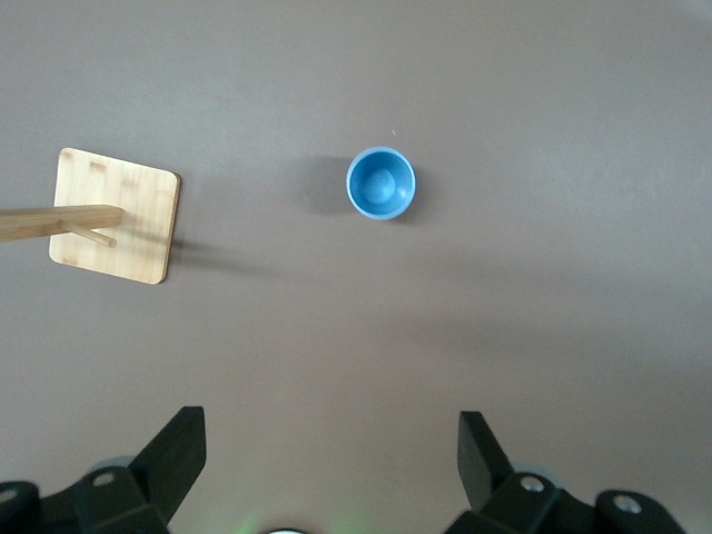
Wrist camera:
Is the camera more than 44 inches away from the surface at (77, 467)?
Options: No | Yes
No
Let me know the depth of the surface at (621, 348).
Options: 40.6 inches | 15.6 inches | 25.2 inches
25.2 inches
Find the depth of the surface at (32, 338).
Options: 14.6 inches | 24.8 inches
24.8 inches
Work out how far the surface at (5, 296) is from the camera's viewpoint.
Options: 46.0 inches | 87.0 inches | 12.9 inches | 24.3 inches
24.3 inches
